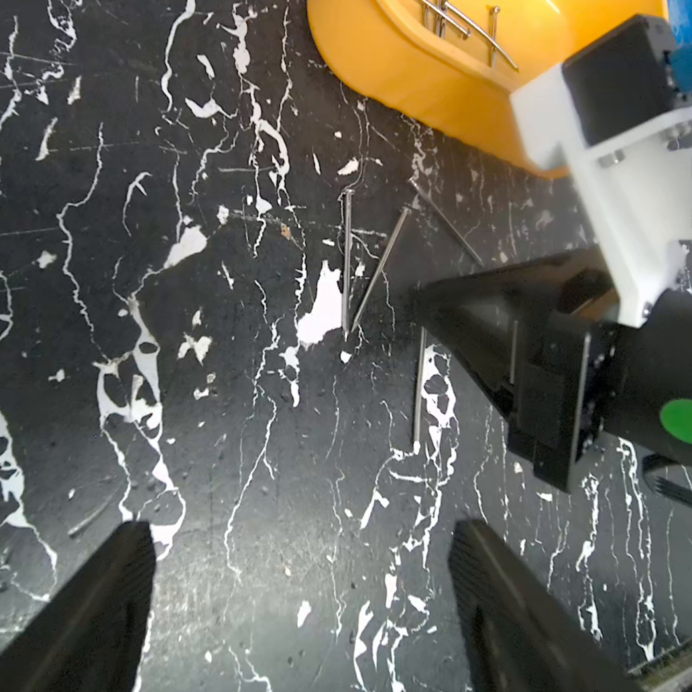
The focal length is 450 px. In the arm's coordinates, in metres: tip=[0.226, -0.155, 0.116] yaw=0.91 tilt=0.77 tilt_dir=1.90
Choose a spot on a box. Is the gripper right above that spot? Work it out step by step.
Box: pixel (373, 49)
Going straight down, the gripper lands at: (186, 456)
Offset right in the image ≈ 0.071 m
Offset up in the image ≈ 0.171 m
Image right, in the arm's axes = (cos(yaw), sin(yaw)) = (cos(0.91), sin(0.91)) = (0.614, 0.790)
Image up, in the arm's axes = (-sin(yaw), cos(yaw)) = (-0.790, 0.614)
Move = offset right × image right + offset up × image up = 0.071 × (0.614, 0.790) + 0.171 × (-0.790, 0.614) = (-0.091, 0.161) m
Goal = tip + move = (0.226, -0.155) + (-0.091, 0.161) = (0.135, 0.006) m
Length of the move = √((-0.091)² + 0.161²) = 0.185 m
Lined up (within 0.02 m)? 0.185 ≥ 0.02, so no
